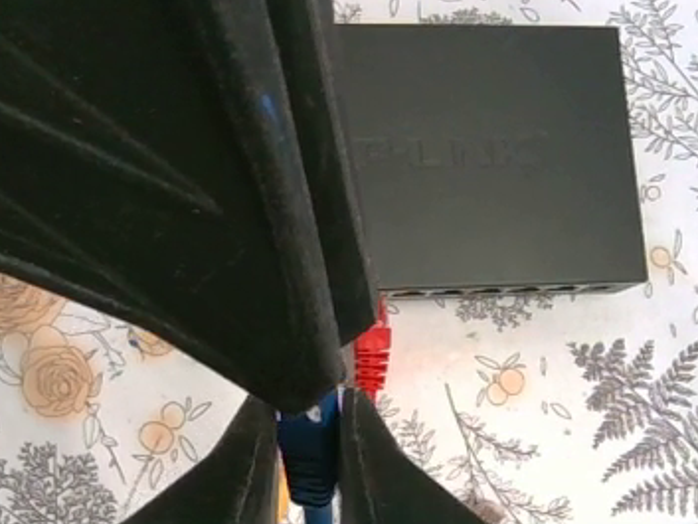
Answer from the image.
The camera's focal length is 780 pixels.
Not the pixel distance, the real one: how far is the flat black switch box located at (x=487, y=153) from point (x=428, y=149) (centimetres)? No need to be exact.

2 cm

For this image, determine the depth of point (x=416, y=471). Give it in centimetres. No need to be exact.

10 cm

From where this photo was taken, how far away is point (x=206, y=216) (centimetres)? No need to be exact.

10 cm

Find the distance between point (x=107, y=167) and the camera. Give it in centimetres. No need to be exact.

10 cm

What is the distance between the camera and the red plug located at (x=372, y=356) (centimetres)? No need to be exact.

27 cm

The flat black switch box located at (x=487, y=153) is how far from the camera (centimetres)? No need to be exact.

29 cm

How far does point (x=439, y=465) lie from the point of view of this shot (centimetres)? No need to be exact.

29 cm

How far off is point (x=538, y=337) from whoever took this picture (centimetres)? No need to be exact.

30 cm

